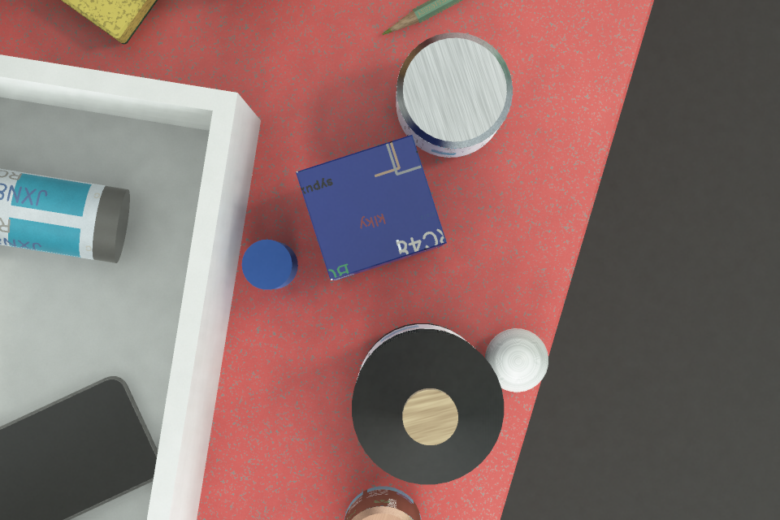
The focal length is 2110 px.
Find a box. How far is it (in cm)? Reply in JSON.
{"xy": [371, 208], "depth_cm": 125.9}
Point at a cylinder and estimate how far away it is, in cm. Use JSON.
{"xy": [269, 264], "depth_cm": 135.9}
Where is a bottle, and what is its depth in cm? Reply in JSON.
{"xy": [426, 405], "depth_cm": 113.5}
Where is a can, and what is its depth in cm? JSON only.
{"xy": [452, 94], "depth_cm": 133.7}
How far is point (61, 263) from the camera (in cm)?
144.4
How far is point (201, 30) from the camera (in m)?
1.448
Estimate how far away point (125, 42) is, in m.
1.442
